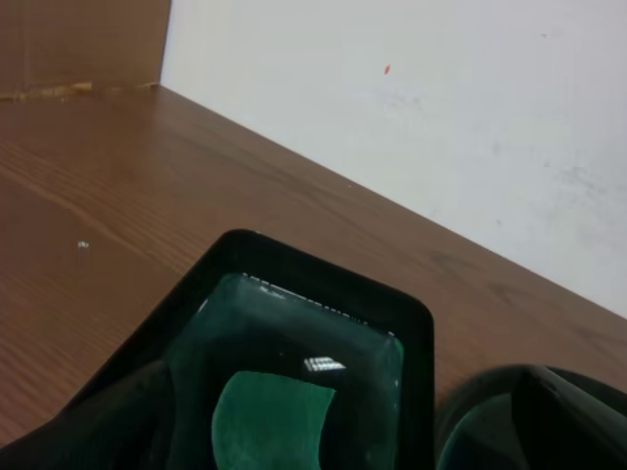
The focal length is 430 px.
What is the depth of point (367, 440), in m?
0.288
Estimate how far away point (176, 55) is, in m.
0.684
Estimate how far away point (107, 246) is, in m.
0.359
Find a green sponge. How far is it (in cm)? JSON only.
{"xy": [268, 419], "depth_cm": 24.5}
